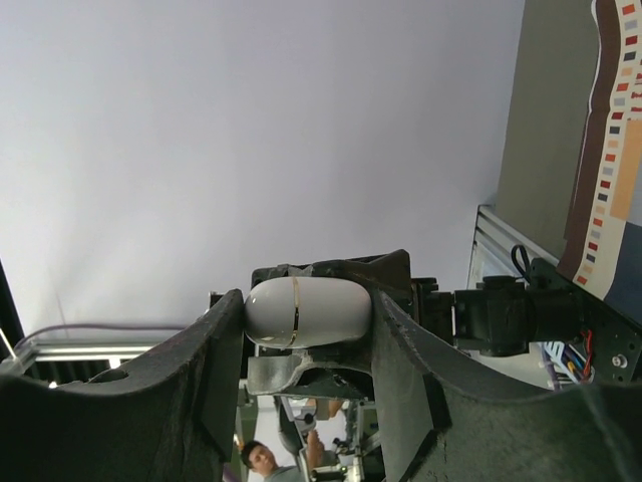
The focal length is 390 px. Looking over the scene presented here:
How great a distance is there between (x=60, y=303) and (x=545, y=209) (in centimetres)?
88.9

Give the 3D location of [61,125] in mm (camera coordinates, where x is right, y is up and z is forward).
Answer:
(-439, 202, 658)

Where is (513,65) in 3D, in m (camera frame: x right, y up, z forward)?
(0.319, 0.295, 0.644)

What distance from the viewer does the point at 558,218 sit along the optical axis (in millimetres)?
509

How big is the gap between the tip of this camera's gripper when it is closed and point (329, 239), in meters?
0.61

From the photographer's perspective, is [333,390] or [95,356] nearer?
[333,390]

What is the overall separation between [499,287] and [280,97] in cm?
45.1

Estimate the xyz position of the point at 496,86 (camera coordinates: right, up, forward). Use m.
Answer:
(0.294, 0.263, 0.653)

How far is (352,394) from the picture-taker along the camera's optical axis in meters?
0.20

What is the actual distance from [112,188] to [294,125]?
346mm

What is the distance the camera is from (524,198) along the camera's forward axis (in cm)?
59.0

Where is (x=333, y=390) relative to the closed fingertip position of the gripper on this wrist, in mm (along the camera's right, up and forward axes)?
(10, -57, 58)

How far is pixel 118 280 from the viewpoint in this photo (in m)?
0.77

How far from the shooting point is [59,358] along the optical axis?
81.7 centimetres

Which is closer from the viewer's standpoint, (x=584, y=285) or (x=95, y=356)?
(x=584, y=285)

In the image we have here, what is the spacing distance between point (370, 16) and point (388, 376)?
25.37 inches

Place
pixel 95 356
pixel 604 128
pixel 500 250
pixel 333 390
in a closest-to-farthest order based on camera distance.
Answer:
pixel 333 390
pixel 604 128
pixel 500 250
pixel 95 356

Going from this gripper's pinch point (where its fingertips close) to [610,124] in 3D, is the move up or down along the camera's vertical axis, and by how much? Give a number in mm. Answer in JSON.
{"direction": "up", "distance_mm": 147}

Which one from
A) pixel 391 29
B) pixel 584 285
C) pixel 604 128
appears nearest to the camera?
pixel 604 128

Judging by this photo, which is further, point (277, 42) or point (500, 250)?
point (500, 250)

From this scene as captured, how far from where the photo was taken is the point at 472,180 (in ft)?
2.35

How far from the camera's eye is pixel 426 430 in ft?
0.23

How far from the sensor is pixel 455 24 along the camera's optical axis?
0.62 m

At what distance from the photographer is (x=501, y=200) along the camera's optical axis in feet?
2.17

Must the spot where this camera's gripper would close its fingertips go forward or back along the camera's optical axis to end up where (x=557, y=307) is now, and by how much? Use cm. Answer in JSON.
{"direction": "forward", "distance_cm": 29.5}

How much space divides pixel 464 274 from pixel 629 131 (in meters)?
0.44

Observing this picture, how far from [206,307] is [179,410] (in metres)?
0.77
